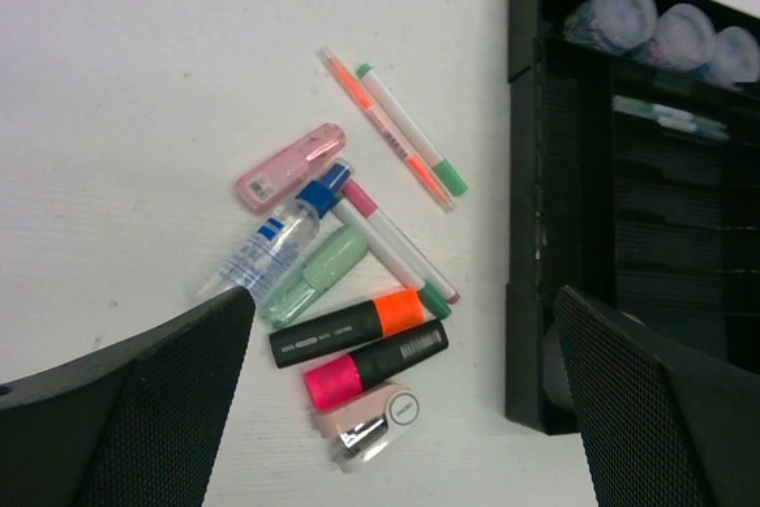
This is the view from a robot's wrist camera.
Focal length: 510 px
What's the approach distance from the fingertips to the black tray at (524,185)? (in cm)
It's 21.2 cm.
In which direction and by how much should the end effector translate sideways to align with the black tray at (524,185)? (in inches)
For the black tray at (524,185): 3.4 in right.
